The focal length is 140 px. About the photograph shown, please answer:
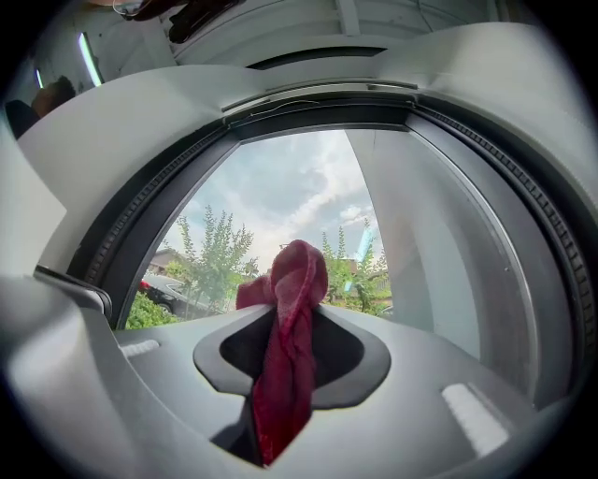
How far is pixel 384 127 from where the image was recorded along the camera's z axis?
0.39 m

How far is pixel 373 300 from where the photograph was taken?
1.83 metres

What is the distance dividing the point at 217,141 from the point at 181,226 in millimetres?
2414

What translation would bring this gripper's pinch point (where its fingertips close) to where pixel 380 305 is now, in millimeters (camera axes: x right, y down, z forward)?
(1236, 979, 1700)

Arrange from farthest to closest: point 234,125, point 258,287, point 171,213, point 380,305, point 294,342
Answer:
point 380,305
point 234,125
point 171,213
point 258,287
point 294,342

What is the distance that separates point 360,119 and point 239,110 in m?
0.44

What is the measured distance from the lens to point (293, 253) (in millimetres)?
101

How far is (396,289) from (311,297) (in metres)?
0.88

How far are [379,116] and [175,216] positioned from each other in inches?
26.95

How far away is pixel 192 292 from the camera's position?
2.47 meters

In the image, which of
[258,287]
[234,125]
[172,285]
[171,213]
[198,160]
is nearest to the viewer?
[258,287]

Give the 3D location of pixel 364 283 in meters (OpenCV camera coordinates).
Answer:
(0.993, 0.712, 1.931)

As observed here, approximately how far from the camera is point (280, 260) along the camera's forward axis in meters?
0.11

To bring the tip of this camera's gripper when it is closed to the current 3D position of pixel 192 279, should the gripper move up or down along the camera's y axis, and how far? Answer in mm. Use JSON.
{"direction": "down", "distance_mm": 847}

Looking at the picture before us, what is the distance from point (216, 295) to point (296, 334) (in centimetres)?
328.3

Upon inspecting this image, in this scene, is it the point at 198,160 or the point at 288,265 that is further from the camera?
the point at 198,160

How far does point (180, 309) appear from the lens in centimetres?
234.9

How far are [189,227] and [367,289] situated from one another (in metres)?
3.17

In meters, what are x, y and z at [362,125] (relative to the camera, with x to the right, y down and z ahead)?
(0.230, -0.398, 0.408)

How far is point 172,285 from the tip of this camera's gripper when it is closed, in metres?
3.74

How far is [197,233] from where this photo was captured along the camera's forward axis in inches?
94.13

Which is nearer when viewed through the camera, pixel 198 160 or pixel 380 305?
pixel 198 160

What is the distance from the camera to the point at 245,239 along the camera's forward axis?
2844 mm

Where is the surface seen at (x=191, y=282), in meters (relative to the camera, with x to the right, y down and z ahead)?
(-2.241, 0.962, 2.470)

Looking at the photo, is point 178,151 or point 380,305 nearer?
point 178,151

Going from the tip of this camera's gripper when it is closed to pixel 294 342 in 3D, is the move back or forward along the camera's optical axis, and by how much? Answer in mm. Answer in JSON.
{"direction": "back", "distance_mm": 28}

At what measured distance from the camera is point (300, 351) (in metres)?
0.08
